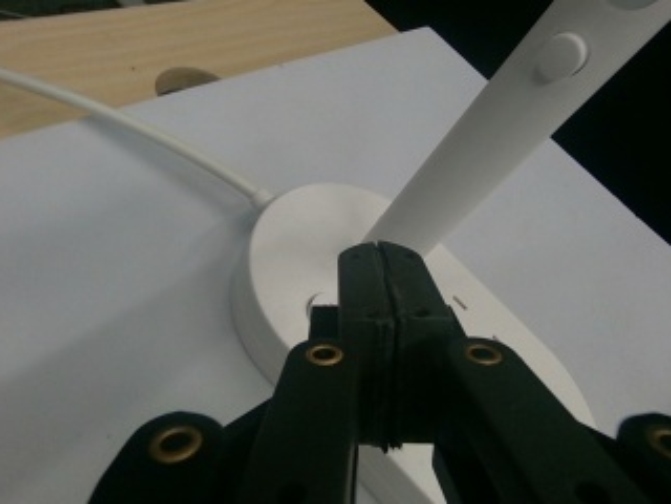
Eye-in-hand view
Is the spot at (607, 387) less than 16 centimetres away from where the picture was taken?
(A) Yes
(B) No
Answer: (B) No
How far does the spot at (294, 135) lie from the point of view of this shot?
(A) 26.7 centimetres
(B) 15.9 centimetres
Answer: (A) 26.7 centimetres
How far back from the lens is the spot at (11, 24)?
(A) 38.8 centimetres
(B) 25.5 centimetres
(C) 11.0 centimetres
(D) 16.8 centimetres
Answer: (B) 25.5 centimetres
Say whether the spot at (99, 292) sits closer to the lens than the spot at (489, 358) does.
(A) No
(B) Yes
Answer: (A) No
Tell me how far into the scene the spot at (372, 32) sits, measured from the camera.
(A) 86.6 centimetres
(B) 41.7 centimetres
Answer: (B) 41.7 centimetres
